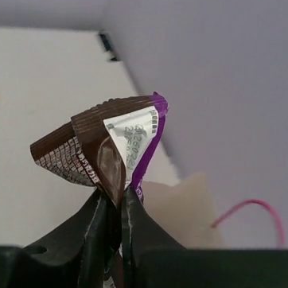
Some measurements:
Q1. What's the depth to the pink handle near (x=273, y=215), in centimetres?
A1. approx. 55.3 cm

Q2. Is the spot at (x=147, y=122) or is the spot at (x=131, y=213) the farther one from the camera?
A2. the spot at (x=147, y=122)

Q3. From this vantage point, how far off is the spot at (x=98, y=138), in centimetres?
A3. approx. 13.4 cm

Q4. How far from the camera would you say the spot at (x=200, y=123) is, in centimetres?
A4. approx. 67.2 cm

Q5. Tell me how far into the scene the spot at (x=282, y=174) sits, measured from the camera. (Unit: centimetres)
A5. approx. 53.1 cm

